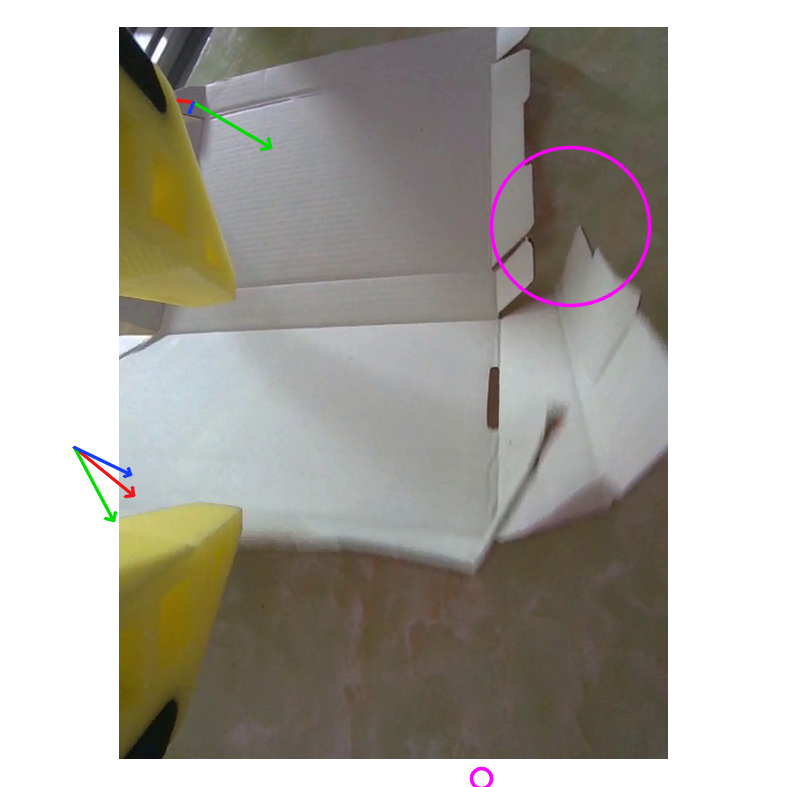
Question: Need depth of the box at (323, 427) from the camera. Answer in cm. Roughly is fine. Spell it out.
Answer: twenty-two centimetres

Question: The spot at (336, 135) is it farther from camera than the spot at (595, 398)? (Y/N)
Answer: Y

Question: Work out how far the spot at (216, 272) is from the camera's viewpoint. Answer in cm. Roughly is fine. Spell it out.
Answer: eight centimetres

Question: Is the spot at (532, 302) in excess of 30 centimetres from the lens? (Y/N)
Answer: N

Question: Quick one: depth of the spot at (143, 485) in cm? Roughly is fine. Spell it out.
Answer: twenty-four centimetres

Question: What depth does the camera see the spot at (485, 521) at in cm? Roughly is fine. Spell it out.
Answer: nineteen centimetres

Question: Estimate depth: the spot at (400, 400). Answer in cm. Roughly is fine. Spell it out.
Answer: twenty-two centimetres

